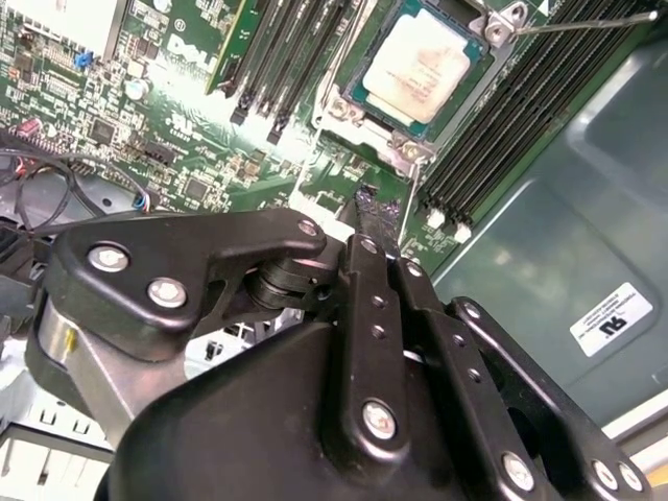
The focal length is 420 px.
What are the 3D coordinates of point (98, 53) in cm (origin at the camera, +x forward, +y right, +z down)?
(20.2, -11.5, -9.6)

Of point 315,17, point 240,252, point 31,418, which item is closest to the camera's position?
point 240,252

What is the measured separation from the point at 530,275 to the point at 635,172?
64mm

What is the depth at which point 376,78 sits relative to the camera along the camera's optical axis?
0.207 meters

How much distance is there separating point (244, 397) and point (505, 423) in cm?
4.7

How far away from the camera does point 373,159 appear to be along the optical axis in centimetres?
23.9

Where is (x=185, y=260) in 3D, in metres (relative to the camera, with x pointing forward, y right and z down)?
(0.080, -0.028, 0.002)

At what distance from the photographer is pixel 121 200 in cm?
26.6

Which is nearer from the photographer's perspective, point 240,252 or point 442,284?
point 240,252

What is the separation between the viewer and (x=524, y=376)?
0.102m

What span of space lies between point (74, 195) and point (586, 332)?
0.279m

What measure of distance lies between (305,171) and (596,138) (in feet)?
0.506

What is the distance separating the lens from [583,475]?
77 mm

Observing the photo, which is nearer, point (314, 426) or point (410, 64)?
point (314, 426)

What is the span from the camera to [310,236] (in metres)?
0.113

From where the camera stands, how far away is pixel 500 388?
0.107 meters

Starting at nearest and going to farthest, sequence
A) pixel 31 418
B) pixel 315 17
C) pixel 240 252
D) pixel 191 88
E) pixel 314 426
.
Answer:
pixel 314 426 → pixel 240 252 → pixel 315 17 → pixel 191 88 → pixel 31 418

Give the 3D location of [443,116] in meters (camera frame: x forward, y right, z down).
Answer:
(0.225, 0.060, -0.072)

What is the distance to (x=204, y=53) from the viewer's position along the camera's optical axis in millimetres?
208

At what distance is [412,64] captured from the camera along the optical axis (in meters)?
0.203

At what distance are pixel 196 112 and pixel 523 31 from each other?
0.169 m

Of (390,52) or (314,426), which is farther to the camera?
(390,52)

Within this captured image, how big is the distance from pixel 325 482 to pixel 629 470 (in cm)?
7.0
